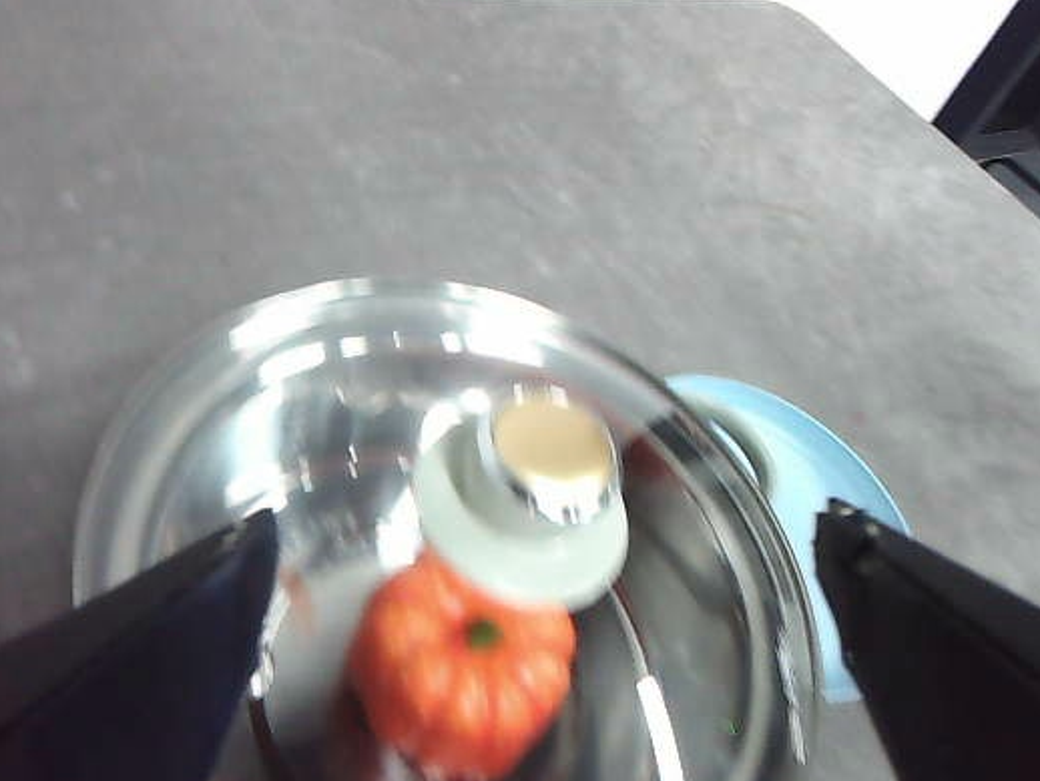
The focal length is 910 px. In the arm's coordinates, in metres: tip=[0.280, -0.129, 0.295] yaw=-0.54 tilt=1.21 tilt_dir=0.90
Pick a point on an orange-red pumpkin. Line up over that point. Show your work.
Orange-red pumpkin: pixel (458, 679)
Going straight down, the gripper lands: below the picture
Offset right in the picture ≈ 0.026 m
Offset up in the picture ≈ 0.069 m
Picture right, in the arm's axes = (cos(yaw), sin(yaw)) = (cos(-0.54), sin(-0.54)) = (0.858, -0.514)
Picture up, in the arm's axes = (-sin(yaw), cos(yaw)) = (0.514, 0.858)
Move = offset right · picture right + offset up · picture up = 0.026 · (0.858, -0.514) + 0.069 · (0.514, 0.858) = (0.058, 0.046) m
Target = tip + move = (0.280, -0.129) + (0.058, 0.046) = (0.338, -0.083) m
Length of the move = √(0.058² + 0.046²) = 0.074 m
Lined up to begin with (within 0.02 m)? 0.074 ≥ 0.02, so no
